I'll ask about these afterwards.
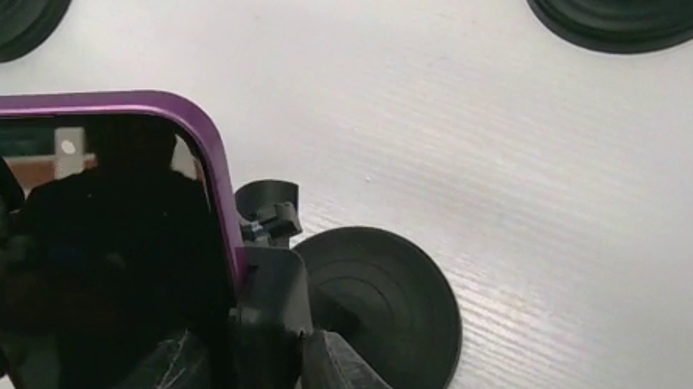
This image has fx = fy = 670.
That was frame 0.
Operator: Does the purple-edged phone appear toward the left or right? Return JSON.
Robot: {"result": "left"}
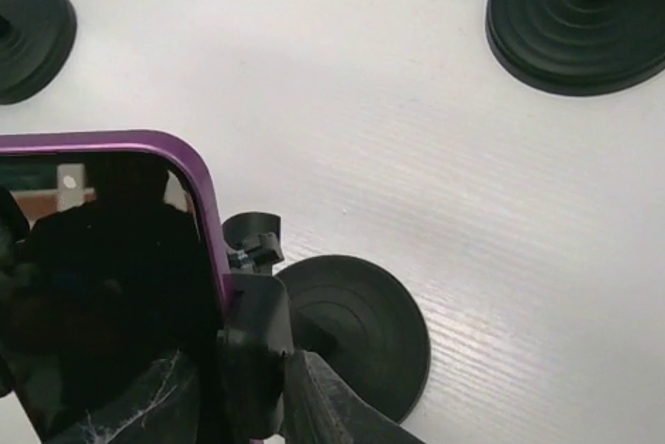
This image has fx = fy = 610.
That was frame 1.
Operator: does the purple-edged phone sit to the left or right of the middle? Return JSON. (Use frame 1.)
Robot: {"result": "left"}
